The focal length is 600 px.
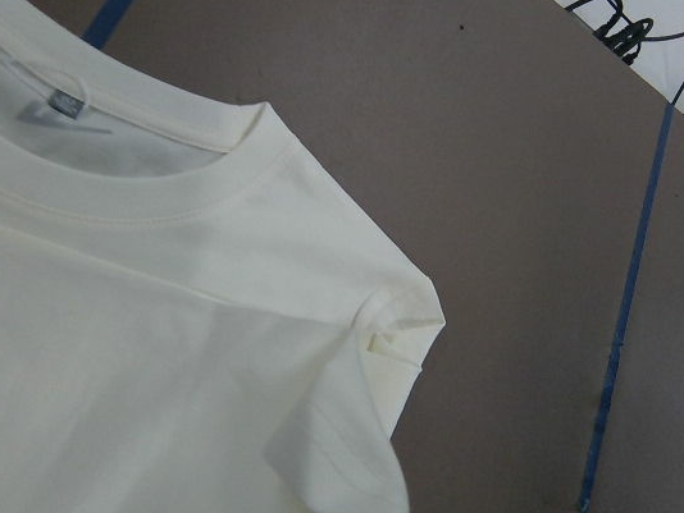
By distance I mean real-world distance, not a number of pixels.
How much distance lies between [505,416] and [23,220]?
0.29m

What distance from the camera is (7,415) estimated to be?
9.85 inches

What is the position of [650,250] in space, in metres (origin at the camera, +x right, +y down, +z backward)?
(0.247, -0.005, -0.472)

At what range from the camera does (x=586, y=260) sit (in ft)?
1.43

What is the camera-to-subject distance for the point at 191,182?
0.993ft

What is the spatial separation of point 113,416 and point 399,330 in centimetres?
16.0

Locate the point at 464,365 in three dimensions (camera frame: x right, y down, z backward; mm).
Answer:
(76, 68, -371)

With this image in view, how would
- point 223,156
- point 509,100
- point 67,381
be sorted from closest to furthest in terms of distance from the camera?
point 67,381 < point 223,156 < point 509,100

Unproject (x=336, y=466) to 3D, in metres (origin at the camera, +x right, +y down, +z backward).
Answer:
(-0.002, 0.072, -0.207)

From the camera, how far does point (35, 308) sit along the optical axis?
0.859 ft

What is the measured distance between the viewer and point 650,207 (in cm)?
47.9

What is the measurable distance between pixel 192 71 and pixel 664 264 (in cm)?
39.3

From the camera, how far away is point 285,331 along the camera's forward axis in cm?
31.7

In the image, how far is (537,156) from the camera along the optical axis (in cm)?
42.4

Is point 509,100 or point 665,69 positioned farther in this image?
point 665,69

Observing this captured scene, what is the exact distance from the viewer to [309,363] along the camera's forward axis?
12.50 inches

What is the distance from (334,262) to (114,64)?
0.15 meters

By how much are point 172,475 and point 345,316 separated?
119 millimetres

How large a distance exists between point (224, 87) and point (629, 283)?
0.34 meters

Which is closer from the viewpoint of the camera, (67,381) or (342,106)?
(67,381)

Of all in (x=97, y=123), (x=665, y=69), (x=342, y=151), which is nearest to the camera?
(x=97, y=123)

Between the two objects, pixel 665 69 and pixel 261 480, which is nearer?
pixel 261 480

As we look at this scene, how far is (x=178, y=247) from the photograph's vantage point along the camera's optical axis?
29.6cm
